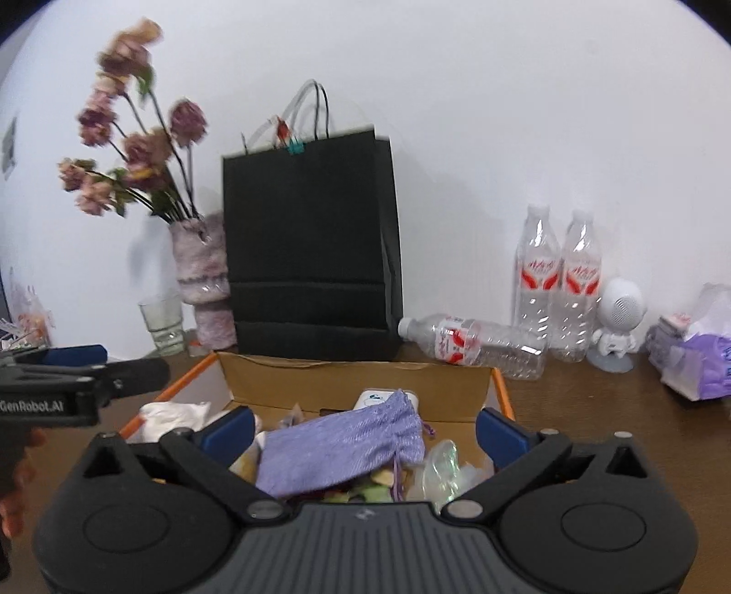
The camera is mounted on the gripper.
Query: Which one's further back, pixel <178, 369> or the cardboard box at pixel <357, 382>?
Result: pixel <178, 369>
Query: Which one's further back, pixel <594, 129> or pixel <230, 445>?
Result: pixel <594, 129>
Query: Which one's further back, pixel <408, 296> or pixel <489, 578>?
Result: pixel <408, 296>
Query: Which one's further back, pixel <354, 390> or pixel <301, 298>?
Result: pixel <301, 298>
Query: Can you estimate how far the cardboard box at pixel <357, 382> is from pixel <489, 578> in millimeters? Roughly is fine.
Result: 328 mm
Query: Pixel <178, 369> is how far from pixel <230, 445> in millimeters? Roughly is fine.
Result: 502 mm
Query: How far apart, point to point, are pixel <301, 298> and pixel <594, 129> in millimeters? Roughly is fine.
Result: 515 mm
